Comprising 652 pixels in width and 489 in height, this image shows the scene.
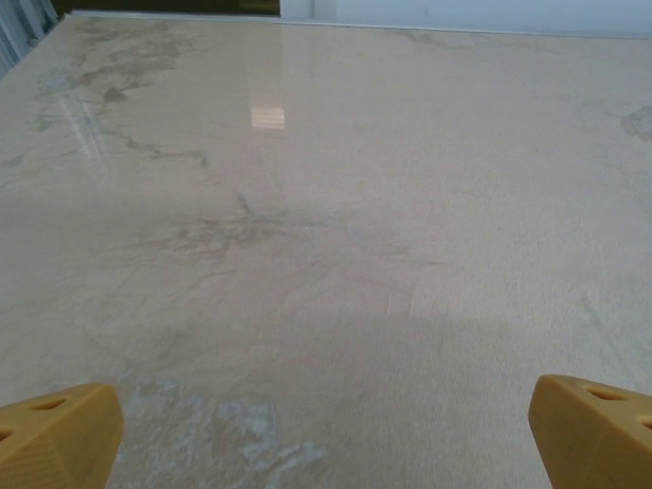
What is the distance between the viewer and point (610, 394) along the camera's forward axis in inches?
3.17

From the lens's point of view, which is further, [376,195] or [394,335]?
[376,195]

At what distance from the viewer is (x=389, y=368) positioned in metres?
0.168

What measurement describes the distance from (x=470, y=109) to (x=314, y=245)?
0.168 meters

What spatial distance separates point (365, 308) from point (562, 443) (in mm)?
108

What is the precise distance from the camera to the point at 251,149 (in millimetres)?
257

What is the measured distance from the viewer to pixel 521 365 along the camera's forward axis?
171 millimetres

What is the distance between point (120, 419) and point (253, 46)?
1.074ft

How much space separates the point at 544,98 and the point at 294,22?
0.739ft

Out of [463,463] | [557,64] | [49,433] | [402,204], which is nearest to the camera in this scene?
[49,433]

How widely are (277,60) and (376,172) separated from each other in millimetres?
152

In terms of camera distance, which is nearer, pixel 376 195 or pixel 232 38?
pixel 376 195

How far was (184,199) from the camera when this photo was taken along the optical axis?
22.7 cm

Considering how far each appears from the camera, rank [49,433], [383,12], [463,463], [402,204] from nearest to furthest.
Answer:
[49,433]
[463,463]
[402,204]
[383,12]

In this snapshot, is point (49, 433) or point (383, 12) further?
point (383, 12)

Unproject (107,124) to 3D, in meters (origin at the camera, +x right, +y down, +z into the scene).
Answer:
(-0.145, -0.080, 0.270)

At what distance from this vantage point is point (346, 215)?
0.731 feet

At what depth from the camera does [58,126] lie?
0.874 feet

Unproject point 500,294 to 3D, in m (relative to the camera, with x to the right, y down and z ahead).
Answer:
(0.082, 0.023, 0.194)

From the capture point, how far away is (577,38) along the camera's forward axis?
0.374 metres

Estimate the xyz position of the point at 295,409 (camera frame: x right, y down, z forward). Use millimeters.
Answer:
(-12, 63, 157)

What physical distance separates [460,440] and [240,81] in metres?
0.277

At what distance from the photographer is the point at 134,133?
0.869 feet
